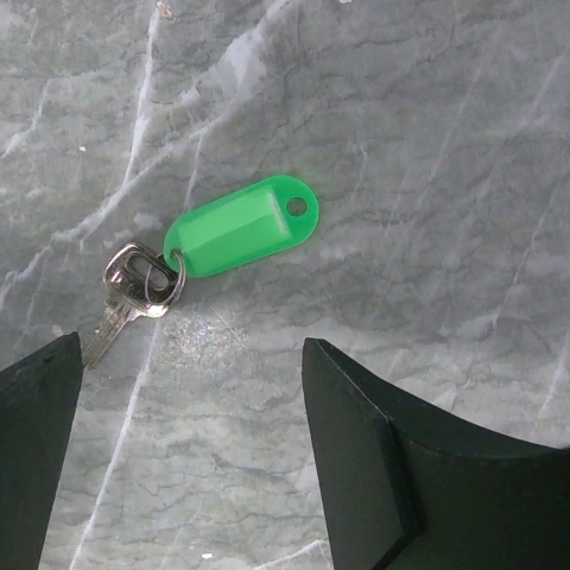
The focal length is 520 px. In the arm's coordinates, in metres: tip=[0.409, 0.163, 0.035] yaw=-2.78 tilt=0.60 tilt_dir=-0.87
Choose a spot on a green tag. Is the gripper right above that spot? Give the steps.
Green tag: at (240, 226)
Spot straight below the gripper: (211, 317)
Gap right in the image ≈ 0.010 m
Gap up in the image ≈ 0.032 m
Image right, in the arm's axes = (cos(yaw), sin(yaw)) = (cos(-2.78), sin(-2.78)) = (-0.935, -0.354)
Image up, in the arm's axes = (-sin(yaw), cos(yaw)) = (0.354, -0.935)
Move = gap right · image right + gap up · image up = 0.010 · (-0.935, -0.354) + 0.032 · (0.354, -0.935) = (0.002, -0.033) m
Goal = tip + move = (0.409, 0.163) + (0.002, -0.033) = (0.411, 0.130) m
Length of the move = √(0.002² + (-0.033)²) = 0.033 m
Lined up (within 0.02 m)? 0.033 ≥ 0.02, so no
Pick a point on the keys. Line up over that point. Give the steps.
Keys: at (133, 285)
Spot straight below the gripper: (211, 317)
Gap right in the image ≈ -0.026 m
Gap up in the image ≈ 0.010 m
Image right, in the arm's axes = (cos(yaw), sin(yaw)) = (cos(-2.78), sin(-2.78)) = (-0.935, -0.354)
Image up, in the arm's axes = (-sin(yaw), cos(yaw)) = (0.354, -0.935)
Move = gap right · image right + gap up · image up = -0.026 · (-0.935, -0.354) + 0.010 · (0.354, -0.935) = (0.028, 0.000) m
Goal = tip + move = (0.409, 0.163) + (0.028, 0.000) = (0.437, 0.163) m
Length of the move = √(0.028² + 0.000²) = 0.028 m
Lined up already (within 0.02 m)? 0.028 ≥ 0.02, so no
